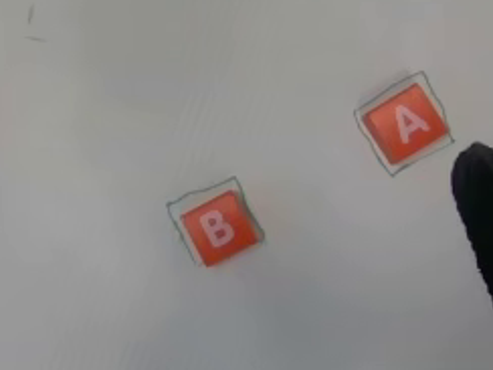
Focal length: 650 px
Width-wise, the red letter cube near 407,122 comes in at 33 mm.
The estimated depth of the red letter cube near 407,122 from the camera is 324 mm.
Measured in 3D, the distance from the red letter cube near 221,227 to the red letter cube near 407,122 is 106 mm.
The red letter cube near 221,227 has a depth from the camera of 331 mm.
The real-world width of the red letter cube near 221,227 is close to 33 mm.
